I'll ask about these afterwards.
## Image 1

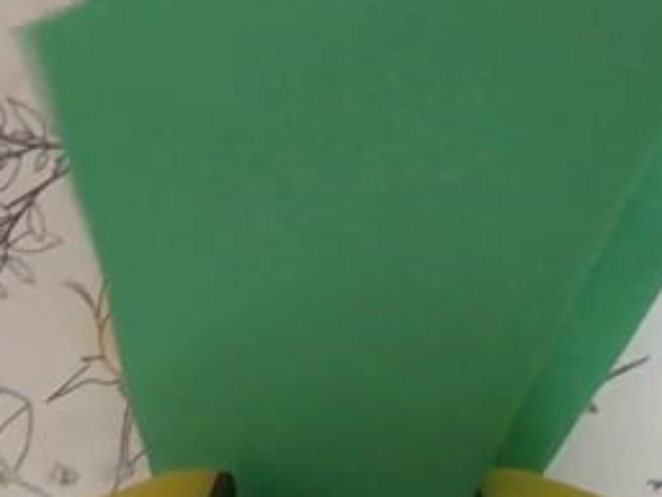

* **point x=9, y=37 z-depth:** 0.120 m
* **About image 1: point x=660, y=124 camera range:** 0.100 m
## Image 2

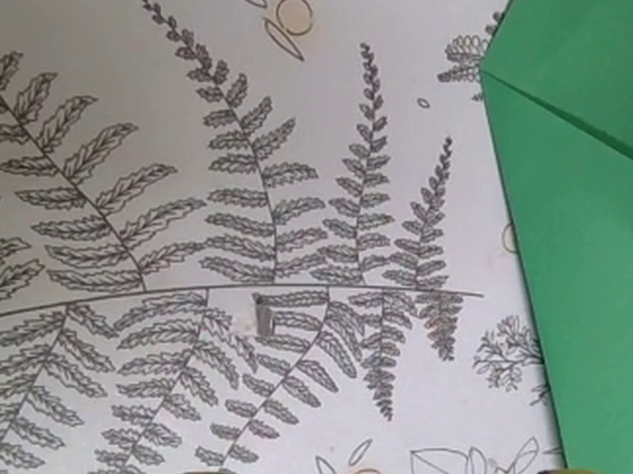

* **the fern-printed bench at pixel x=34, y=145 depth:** 0.124 m
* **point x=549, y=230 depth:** 0.175 m
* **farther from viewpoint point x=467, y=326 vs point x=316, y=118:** point x=467, y=326
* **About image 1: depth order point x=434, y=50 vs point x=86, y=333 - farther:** point x=86, y=333
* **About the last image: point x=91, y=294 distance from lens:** 0.132 m
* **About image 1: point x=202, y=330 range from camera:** 0.114 m
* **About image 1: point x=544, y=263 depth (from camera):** 0.103 m
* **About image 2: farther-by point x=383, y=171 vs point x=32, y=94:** 0.033 m
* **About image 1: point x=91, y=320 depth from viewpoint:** 0.123 m
